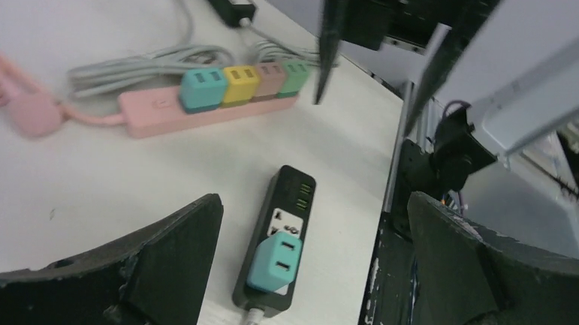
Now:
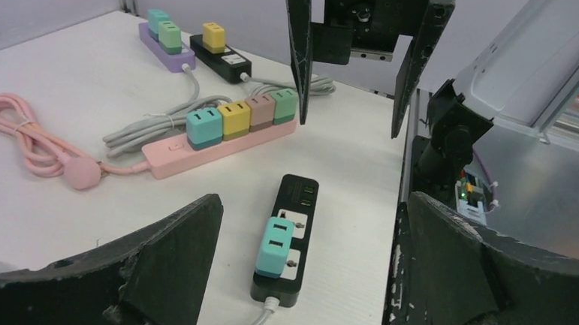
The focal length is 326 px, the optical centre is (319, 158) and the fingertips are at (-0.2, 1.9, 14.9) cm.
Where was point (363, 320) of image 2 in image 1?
out of view
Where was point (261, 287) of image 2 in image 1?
[249, 297]
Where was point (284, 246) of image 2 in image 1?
[290, 269]
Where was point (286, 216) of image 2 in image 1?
[281, 217]
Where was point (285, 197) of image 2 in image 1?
[282, 194]
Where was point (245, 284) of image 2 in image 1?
[225, 286]
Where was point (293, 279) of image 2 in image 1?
[284, 294]
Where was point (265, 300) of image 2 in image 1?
[249, 310]
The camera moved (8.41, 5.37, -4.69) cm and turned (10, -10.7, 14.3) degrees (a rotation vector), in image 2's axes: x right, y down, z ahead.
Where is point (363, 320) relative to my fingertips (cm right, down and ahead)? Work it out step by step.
In image 1: out of view, so can't triangulate
Estimated depth ≈ 33.4 cm
Right of the camera = (x - centre x) * depth / focal length = (363 - 319) * 33.4 / 326 = 4.5 cm
Down from the camera = (y - centre y) * depth / focal length = (320 - 158) * 33.4 / 326 = 16.6 cm
Offset = (right, down, depth) - fingertips = (4.5, 16.6, 33.4) - (-0.2, 1.9, 14.9) = (4.7, 14.7, 18.5) cm
Would closing now pinch that exact spot? no
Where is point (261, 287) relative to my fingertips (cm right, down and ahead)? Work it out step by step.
In image 1: (249, 297)
Lens distortion: small
With the camera's turn undone = (249, 297) rotated by (-10, 10.7, -14.3) degrees = (353, 374)
Shift in x = 353 - 261 = 92 px
Pixels from centre = 353 - 319 = 34 px
Depth = (focal length * move right - pixels from centre * move ahead) / shift = (326 * 8.41 - 34 * (-4.69)) / 92 = (2741.66 - (-159.46)) / 92 = 2901.12 / 92 = 31.5 cm
Right of the camera = (x - centre x) * depth / focal length = (261 - 319) * 31.5 / 326 = -5.6 cm
Down from the camera = (y - centre y) * depth / focal length = (287 - 158) * 31.5 / 326 = 12.5 cm
Offset = (right, down, depth) - fingertips = (-5.6, 12.5, 31.5) - (-0.2, 1.9, 14.9) = (-5.4, 10.6, 16.6) cm
Would closing now pinch that exact spot? no
